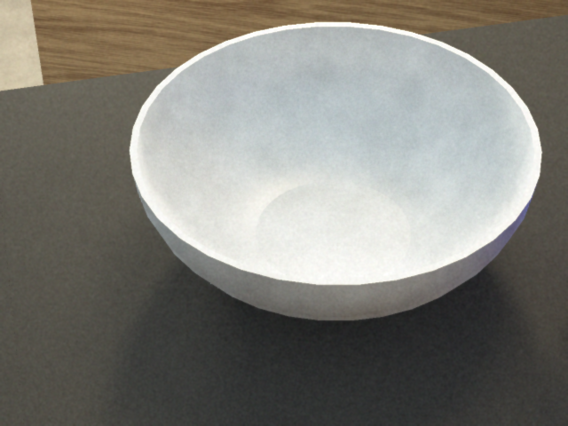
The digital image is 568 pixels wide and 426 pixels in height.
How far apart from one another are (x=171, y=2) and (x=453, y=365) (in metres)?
0.802

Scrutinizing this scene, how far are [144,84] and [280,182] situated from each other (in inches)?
4.39

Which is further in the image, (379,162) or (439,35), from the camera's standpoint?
(439,35)

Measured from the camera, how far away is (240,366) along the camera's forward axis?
23.87 inches

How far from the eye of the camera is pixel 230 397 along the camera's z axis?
1.948ft

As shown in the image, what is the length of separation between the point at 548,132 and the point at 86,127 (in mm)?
234

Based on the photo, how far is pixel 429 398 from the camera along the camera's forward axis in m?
0.592

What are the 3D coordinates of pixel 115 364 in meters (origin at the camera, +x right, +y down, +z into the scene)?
(-0.072, 0.064, 0.608)

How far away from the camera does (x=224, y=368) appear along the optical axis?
605 millimetres

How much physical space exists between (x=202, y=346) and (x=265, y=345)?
27 mm

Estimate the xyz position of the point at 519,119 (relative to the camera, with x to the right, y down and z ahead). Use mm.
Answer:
(106, -42, 642)

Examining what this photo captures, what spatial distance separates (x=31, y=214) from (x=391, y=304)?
7.75 inches

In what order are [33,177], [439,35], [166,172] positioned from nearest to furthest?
[166,172], [33,177], [439,35]

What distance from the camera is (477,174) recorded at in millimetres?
664

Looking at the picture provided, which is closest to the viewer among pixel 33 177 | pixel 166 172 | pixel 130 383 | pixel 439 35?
pixel 130 383

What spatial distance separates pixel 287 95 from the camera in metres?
0.699

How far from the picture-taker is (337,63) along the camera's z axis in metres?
0.698

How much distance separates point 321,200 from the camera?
678mm

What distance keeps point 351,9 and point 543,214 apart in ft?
2.168

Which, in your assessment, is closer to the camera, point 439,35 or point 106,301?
point 106,301

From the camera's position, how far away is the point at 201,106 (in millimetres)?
678

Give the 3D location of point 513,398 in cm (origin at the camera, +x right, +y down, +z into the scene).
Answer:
(9.5, 7.7, 59.2)
